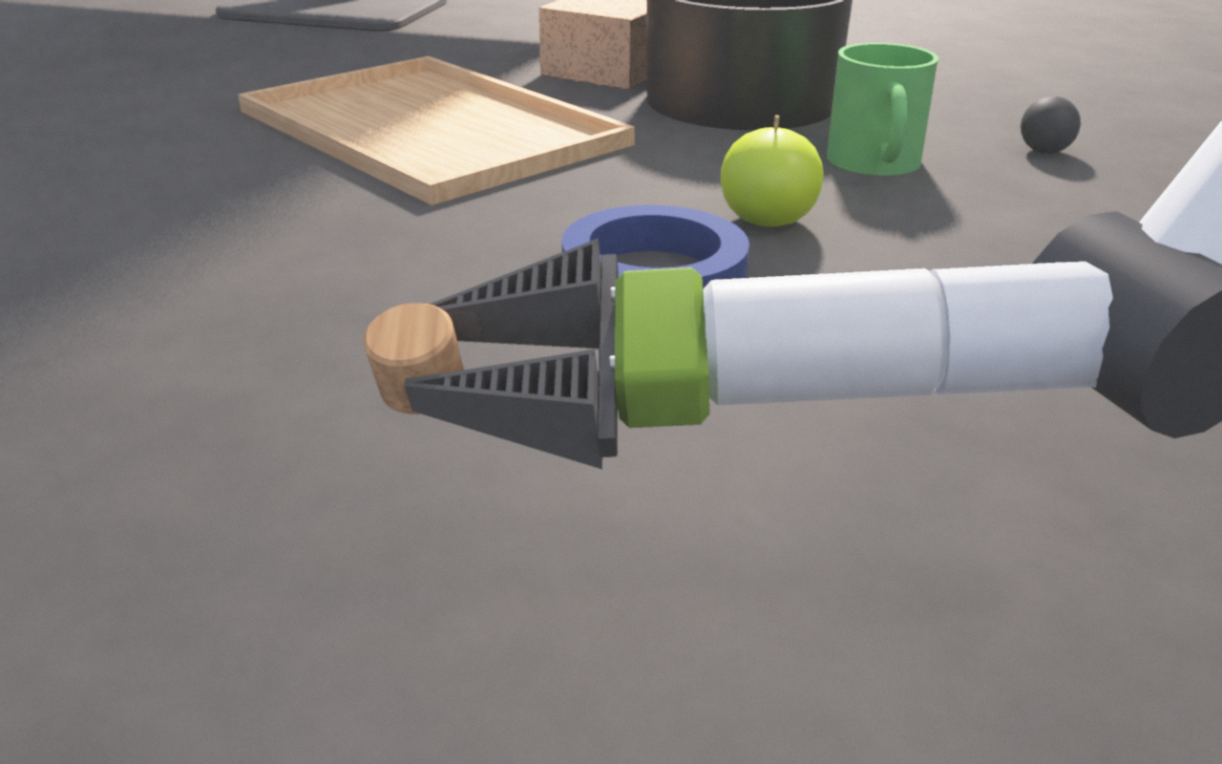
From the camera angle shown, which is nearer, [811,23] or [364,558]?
[364,558]

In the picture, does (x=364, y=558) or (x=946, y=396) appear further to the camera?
(x=946, y=396)

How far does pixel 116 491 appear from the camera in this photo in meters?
0.458

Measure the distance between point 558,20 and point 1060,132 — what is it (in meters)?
0.438

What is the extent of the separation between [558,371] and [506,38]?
2.808 ft

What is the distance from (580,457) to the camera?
1.197 ft

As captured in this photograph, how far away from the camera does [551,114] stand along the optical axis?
0.899 meters

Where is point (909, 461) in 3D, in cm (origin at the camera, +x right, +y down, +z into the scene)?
(13.2, 3.5, 48.3)

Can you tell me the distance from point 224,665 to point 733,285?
217 millimetres

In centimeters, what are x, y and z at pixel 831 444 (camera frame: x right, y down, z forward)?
(9.9, 2.8, 49.4)

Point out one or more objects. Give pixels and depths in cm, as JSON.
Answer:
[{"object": "mug", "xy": [881, 108], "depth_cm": 76.9}, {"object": "box", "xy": [594, 41], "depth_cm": 97.1}]

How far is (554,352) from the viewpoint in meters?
0.564

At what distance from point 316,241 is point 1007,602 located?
18.27 inches

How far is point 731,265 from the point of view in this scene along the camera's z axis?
60.1 centimetres

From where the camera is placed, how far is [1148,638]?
390 millimetres

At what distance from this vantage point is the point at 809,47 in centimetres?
85.4

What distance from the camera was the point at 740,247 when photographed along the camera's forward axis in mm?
621

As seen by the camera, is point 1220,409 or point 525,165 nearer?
point 1220,409
